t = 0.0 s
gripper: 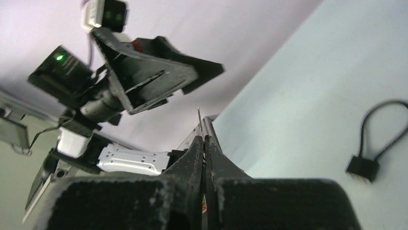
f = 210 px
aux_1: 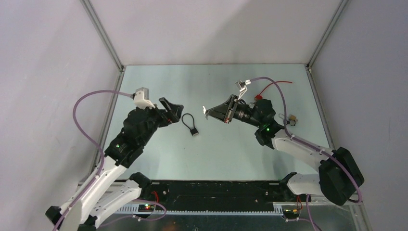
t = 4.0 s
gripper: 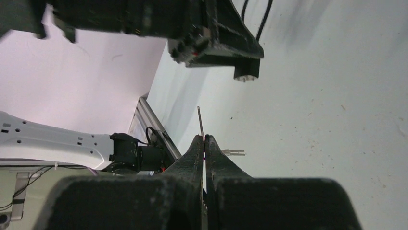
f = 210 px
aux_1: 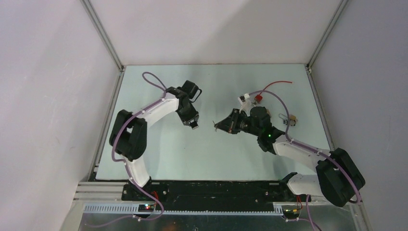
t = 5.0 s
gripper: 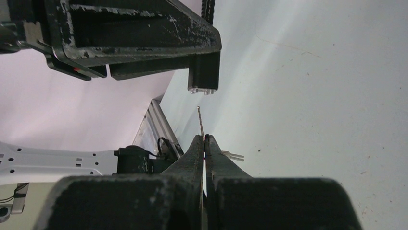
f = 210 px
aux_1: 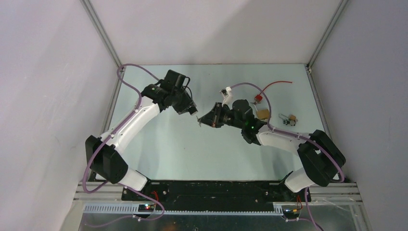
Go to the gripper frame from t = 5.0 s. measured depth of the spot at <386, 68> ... 22.0 cm
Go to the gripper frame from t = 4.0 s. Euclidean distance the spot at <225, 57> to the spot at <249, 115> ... 10.9 cm
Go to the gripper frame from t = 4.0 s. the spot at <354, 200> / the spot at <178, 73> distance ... 45.6 cm
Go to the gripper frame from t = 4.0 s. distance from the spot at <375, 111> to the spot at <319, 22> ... 13.2 cm
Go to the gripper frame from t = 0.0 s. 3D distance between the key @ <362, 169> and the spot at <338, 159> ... 5.0 cm
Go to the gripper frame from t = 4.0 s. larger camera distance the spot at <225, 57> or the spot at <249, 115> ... the spot at <249, 115>
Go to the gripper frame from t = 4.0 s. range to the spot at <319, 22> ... 26.3 cm
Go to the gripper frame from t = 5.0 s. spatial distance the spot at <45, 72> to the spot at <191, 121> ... 41.9 cm
